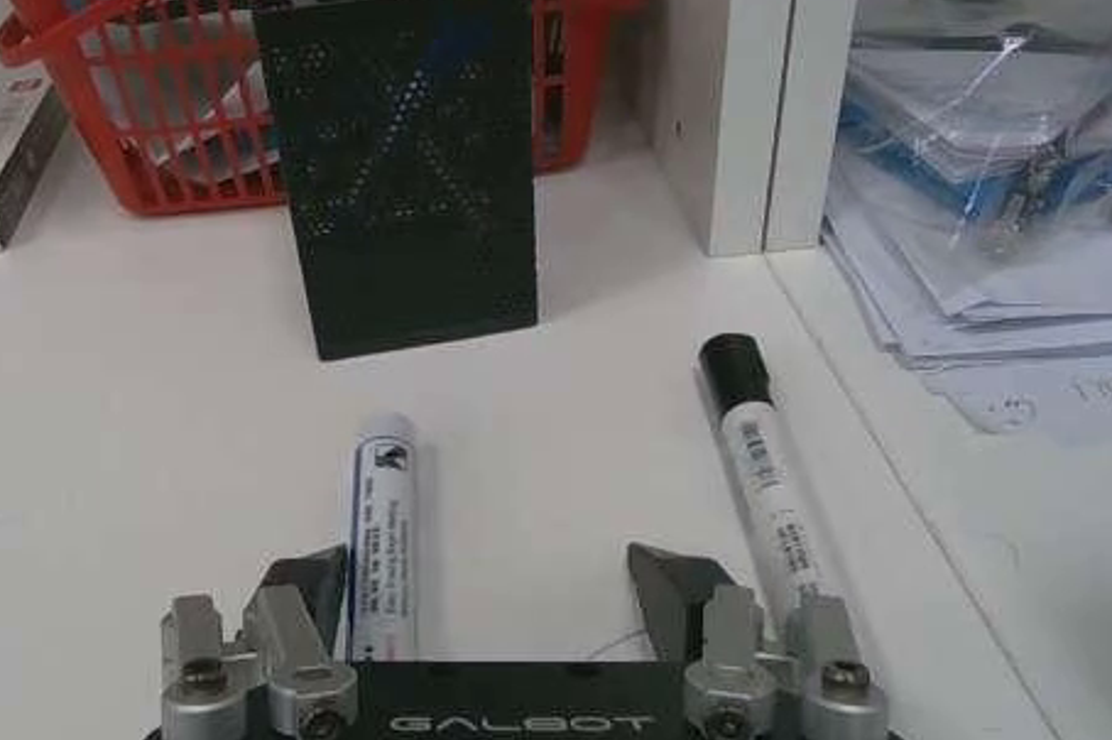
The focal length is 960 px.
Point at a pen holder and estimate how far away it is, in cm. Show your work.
Pixel: (395, 82)
Edge pixels: (283, 159), (529, 118)
Apparent size = √((529 - 283)² + (159 - 118)²) = 249 px
Physical size ≈ 6.9 cm
Depth = focal length · physical size / apparent size = 960 · 6.9 / 249 = 26.6 cm
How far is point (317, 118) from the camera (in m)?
0.257
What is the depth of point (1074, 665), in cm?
20.1
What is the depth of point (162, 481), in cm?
26.7
